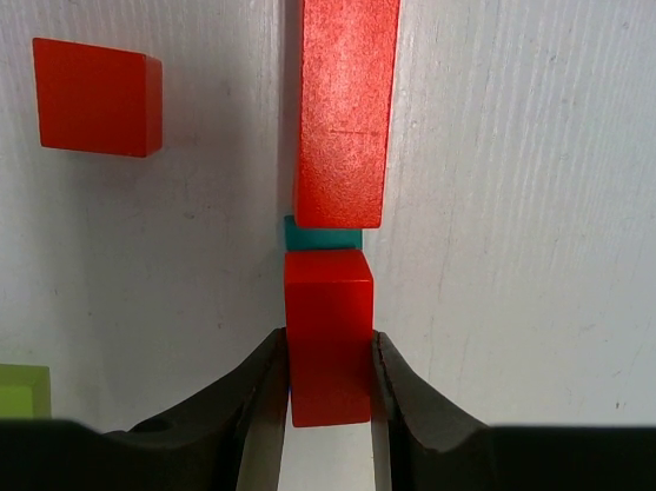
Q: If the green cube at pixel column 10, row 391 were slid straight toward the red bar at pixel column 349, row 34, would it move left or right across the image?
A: right
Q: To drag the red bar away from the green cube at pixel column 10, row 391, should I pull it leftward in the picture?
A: no
